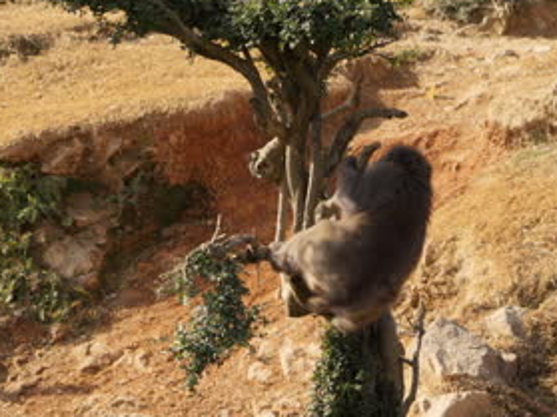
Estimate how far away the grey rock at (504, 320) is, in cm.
944.5
